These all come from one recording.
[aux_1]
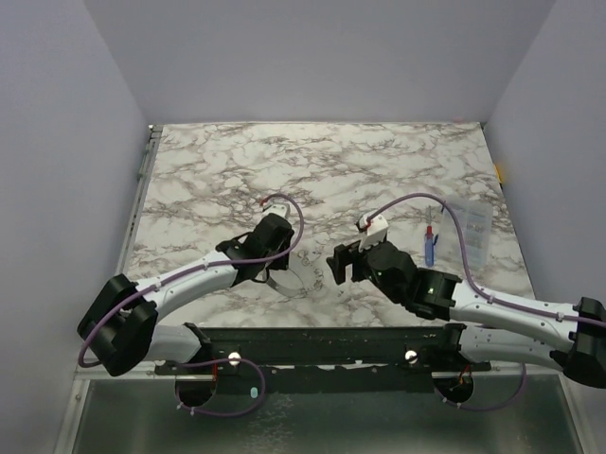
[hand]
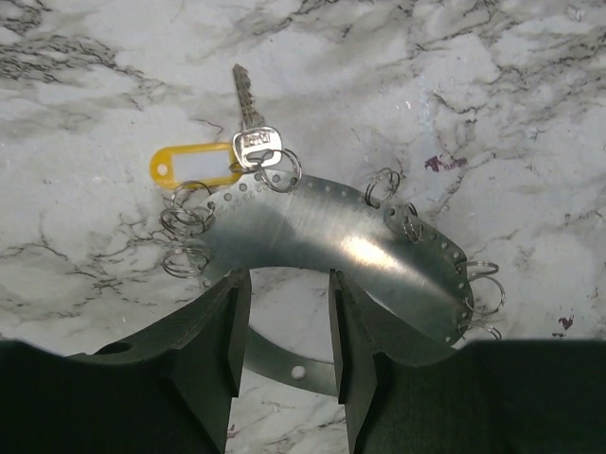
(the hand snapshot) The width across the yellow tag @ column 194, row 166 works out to 19 millimeters.
